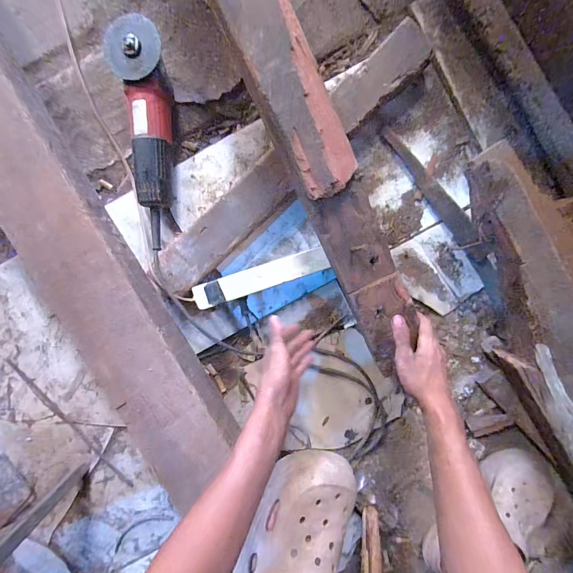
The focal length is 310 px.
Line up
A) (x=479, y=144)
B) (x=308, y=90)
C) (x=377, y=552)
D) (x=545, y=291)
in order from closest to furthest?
1. (x=308, y=90)
2. (x=545, y=291)
3. (x=377, y=552)
4. (x=479, y=144)

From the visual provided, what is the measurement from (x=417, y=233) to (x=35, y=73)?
71.4 centimetres

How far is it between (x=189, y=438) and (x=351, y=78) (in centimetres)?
60.0

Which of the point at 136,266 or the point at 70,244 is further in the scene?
the point at 136,266

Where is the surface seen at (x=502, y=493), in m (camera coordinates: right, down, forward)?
(0.379, 0.363, 0.552)

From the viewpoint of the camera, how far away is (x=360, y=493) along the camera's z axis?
0.553m

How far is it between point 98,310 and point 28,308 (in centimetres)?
23.6

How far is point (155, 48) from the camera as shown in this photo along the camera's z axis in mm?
473

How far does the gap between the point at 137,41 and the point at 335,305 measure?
511 mm

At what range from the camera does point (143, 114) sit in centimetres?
49.2

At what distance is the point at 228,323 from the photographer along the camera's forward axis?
58.1cm

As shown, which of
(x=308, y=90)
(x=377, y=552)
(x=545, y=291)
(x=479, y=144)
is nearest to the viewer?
(x=308, y=90)

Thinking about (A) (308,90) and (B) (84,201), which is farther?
(B) (84,201)

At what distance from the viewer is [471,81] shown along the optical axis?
549 mm

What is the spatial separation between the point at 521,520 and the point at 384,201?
0.587 metres

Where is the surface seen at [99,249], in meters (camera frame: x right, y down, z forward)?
(-0.263, -0.052, 0.443)

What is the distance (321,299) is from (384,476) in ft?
1.196

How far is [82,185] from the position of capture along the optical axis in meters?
0.469

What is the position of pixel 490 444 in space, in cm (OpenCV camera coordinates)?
(38.3, 29.7, 59.1)

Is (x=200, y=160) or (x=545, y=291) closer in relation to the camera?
(x=545, y=291)

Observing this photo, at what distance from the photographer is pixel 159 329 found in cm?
45.1

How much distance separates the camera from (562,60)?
1.522 ft

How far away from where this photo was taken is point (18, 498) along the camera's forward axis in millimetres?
593
